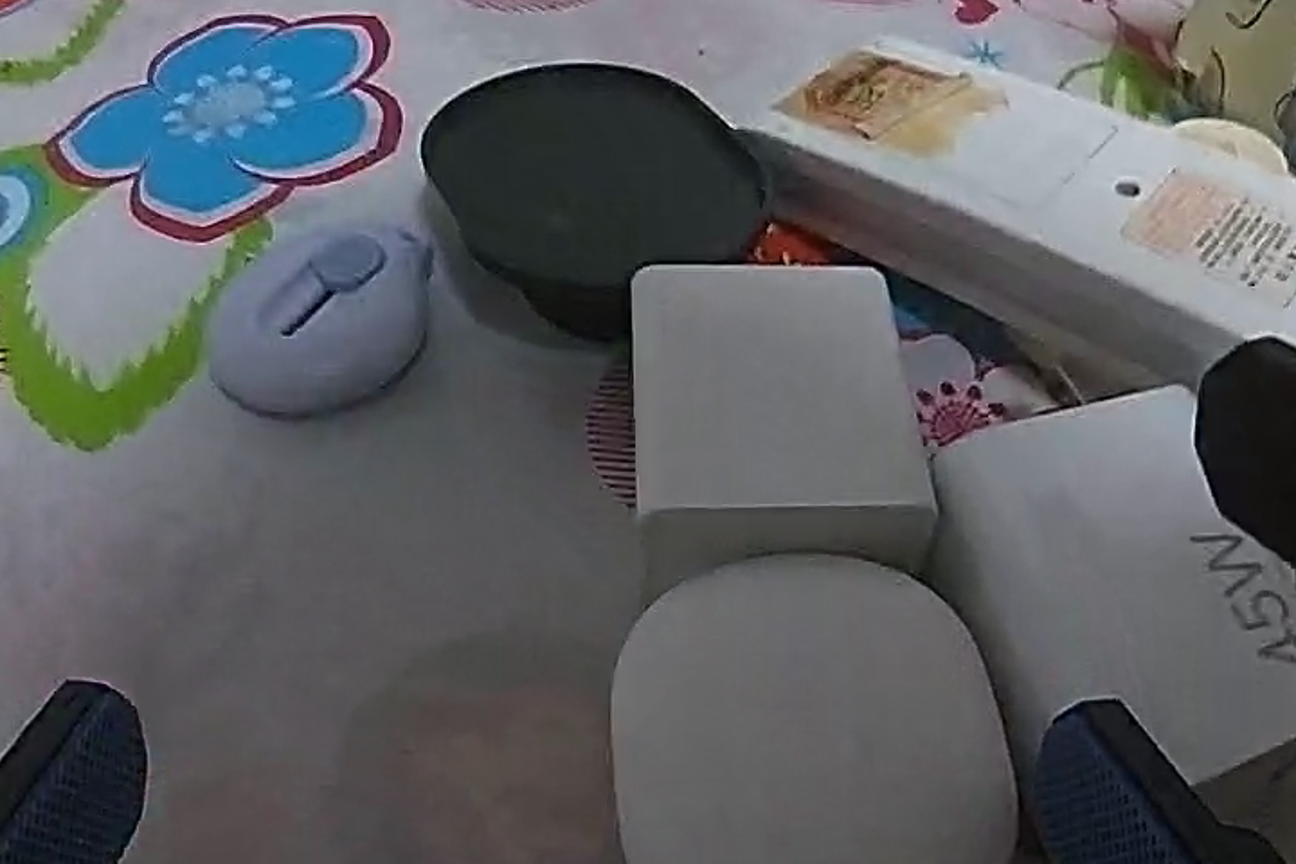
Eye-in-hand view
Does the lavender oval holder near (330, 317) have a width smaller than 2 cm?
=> No.
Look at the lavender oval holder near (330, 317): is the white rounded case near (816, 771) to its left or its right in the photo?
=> right
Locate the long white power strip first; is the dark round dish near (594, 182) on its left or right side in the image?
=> left
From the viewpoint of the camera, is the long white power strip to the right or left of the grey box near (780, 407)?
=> right
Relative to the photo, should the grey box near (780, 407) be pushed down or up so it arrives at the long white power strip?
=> up
